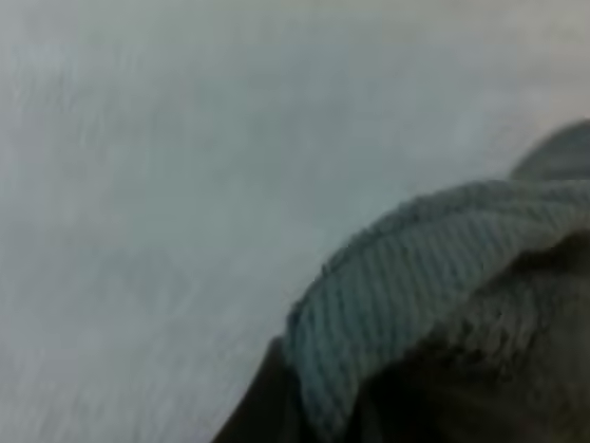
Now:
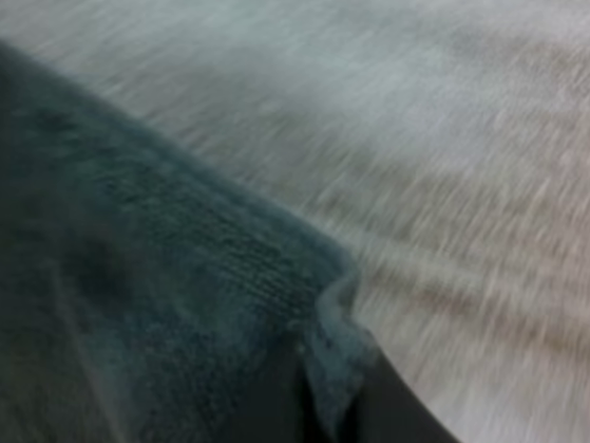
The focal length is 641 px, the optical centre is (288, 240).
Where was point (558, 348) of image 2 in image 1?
out of view
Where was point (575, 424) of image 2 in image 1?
out of view
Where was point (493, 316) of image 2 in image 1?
out of view
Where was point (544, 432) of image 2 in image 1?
out of view
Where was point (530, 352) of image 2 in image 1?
out of view
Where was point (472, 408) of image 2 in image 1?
out of view
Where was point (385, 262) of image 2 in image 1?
out of view
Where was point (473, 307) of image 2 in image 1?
out of view
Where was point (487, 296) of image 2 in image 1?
out of view
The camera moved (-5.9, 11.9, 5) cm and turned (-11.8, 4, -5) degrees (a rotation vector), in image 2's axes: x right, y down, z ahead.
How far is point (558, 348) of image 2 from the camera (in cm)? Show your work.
In image 1: out of view, so can't triangulate
Depth: about 27.6 cm
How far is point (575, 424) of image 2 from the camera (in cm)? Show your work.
In image 1: out of view, so can't triangulate
Depth: about 27.2 cm
